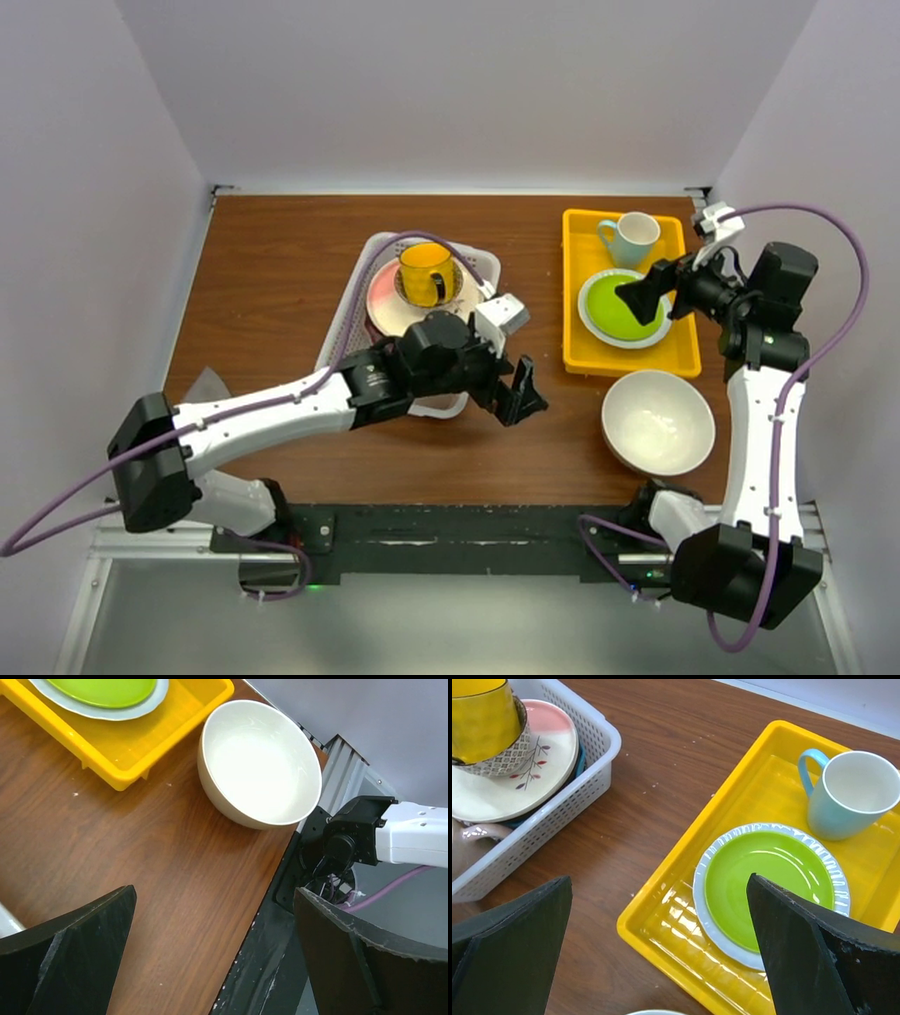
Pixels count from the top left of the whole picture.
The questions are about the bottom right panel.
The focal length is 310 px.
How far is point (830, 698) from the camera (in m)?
0.519
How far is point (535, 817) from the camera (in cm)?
37.7
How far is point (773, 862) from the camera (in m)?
0.395
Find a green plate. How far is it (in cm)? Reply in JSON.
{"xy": [733, 879], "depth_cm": 39.3}
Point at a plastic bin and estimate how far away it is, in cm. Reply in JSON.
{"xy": [544, 828], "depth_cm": 42.9}
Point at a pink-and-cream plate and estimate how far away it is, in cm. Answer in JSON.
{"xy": [522, 785], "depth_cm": 39.5}
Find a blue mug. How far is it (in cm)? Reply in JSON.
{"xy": [848, 793], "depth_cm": 38.5}
